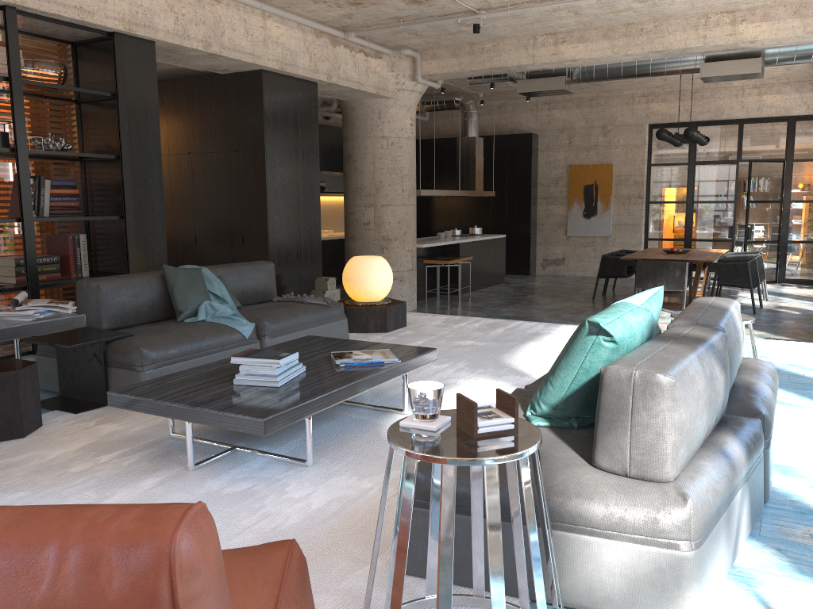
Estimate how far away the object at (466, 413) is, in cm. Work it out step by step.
Endpoints: (400, 422), (518, 412)
Real span ≈ 28.3 cm
Span in the image = √((518 − 400)² + (422 − 412)²) = 118 px
Focal length ≈ 700 px
Distance from the camera = focal length × real span / span in the image = 700 × 28.3 / 118 = 167.9 cm
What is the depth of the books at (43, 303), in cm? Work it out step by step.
Endpoints: (10, 300), (75, 303)
Real span ≈ 34.6 cm
Span in the image = √((75 − 10)² + (303 − 300)²) = 65 px
Distance from the camera = focal length × real span / span in the image = 700 × 34.6 / 65 = 372.6 cm
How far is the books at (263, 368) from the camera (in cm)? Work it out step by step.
Endpoints: (231, 363), (301, 363)
Real span ≈ 33.4 cm
Span in the image = 301 − 231 = 70 px
Distance from the camera = focal length × real span / span in the image = 700 × 33.4 / 70 = 334.0 cm
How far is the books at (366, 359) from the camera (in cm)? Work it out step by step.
Endpoints: (334, 361), (398, 358)
Real span ≈ 34.1 cm
Span in the image = √((398 − 334)² + (361 − 358)²) = 64 px
Distance from the camera = focal length × real span / span in the image = 700 × 34.1 / 64 = 373.0 cm
